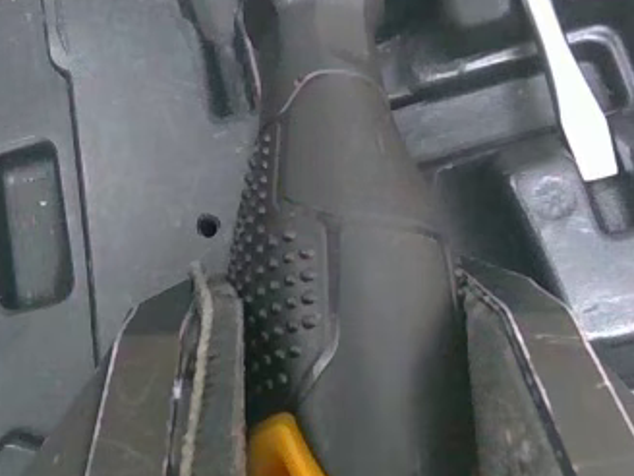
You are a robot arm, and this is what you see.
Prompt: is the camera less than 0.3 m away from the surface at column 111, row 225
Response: Yep.

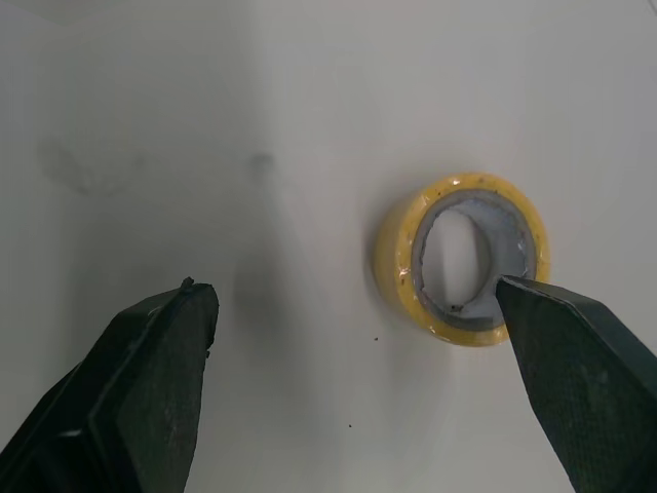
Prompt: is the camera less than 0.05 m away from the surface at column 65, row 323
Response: Nope.

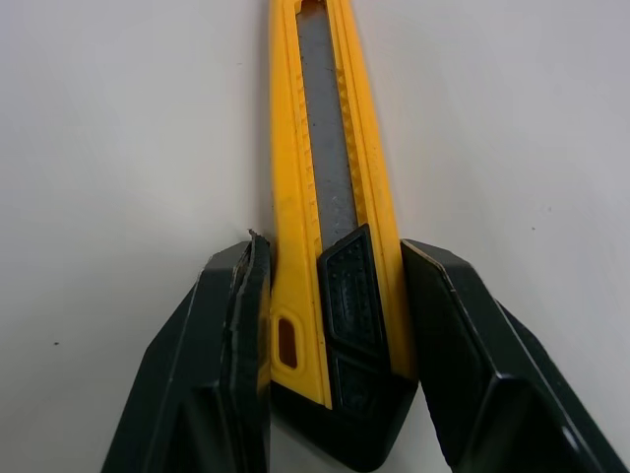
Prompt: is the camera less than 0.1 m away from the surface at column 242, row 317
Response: Yep.

